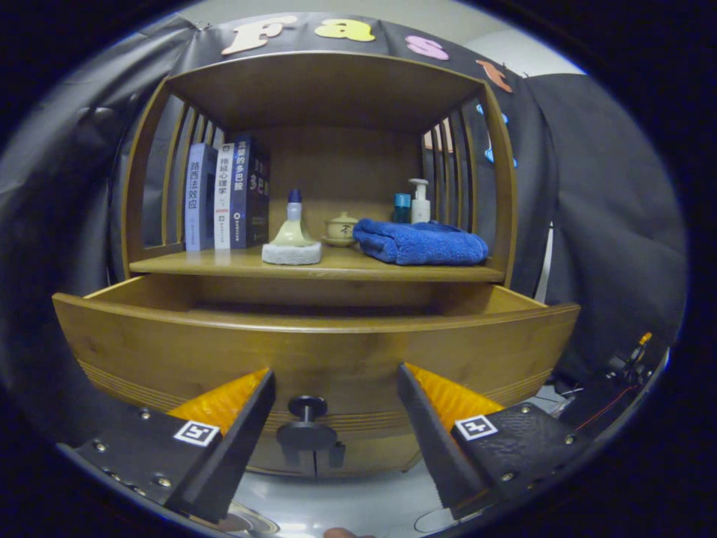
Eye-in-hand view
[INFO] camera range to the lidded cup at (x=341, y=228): 49 cm.
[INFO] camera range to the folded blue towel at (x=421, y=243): 30 cm.
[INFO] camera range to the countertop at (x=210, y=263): 27 cm.
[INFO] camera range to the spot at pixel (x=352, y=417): 15 cm.
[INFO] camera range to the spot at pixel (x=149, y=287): 26 cm.
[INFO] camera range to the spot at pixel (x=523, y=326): 17 cm.
